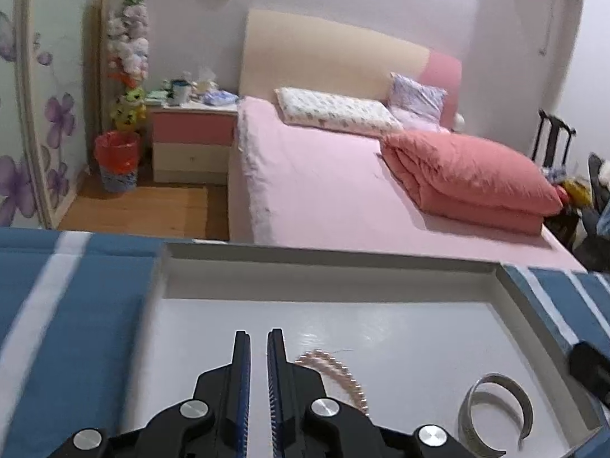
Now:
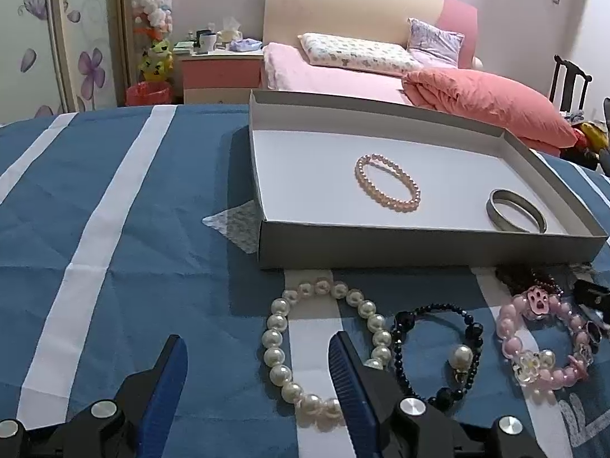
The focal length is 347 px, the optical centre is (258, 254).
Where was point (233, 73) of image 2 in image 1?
[205, 129]
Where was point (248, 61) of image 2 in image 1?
[221, 117]
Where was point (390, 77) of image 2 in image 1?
[368, 138]
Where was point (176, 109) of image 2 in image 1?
[88, 240]
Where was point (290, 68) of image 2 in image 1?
[263, 127]
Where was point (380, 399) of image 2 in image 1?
on the gripper
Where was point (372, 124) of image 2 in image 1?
[325, 281]
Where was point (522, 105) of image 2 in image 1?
[507, 173]
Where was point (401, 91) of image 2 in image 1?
[379, 155]
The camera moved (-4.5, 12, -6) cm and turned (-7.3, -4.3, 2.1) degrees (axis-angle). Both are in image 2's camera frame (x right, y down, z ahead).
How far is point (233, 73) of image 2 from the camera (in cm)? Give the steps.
Match in image 1: (205, 129)
Lens distortion: too large to triangulate
Estimated depth ≈ 170.4 cm
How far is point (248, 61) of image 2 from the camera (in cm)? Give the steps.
Match in image 1: (221, 117)
Lens distortion: too large to triangulate
Estimated depth ≈ 165.6 cm
